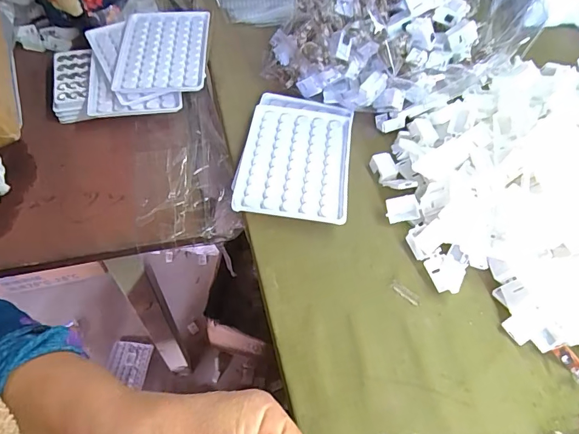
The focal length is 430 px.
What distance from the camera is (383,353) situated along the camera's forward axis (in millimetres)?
306

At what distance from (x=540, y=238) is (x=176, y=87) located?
1.183 feet

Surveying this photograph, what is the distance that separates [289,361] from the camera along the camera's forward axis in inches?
11.77

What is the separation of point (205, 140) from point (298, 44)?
0.435 feet

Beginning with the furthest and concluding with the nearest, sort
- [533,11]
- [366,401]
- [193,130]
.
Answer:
[533,11]
[193,130]
[366,401]

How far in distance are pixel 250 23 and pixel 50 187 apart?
0.944ft

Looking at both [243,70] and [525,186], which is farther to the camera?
[243,70]

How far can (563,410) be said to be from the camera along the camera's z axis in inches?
11.50

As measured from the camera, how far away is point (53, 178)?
41.5 cm

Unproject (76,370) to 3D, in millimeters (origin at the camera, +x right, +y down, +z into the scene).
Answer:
(-123, 89, 247)

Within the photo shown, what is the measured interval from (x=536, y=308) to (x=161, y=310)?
1.819 feet

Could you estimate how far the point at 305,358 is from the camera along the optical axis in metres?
0.301

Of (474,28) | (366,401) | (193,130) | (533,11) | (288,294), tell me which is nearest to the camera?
(366,401)

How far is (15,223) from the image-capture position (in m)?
0.382

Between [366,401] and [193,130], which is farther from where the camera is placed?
[193,130]

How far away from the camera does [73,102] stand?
442mm

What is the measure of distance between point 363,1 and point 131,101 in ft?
0.803

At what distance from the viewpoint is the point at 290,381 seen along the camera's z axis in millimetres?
292

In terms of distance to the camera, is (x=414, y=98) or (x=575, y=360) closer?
(x=575, y=360)

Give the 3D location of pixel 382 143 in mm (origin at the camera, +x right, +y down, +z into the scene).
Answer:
(90, -72, 414)

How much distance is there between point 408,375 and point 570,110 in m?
0.286

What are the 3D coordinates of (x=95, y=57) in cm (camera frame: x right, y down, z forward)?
(-21.3, -17.6, 46.8)

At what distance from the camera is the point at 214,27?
48.8 centimetres
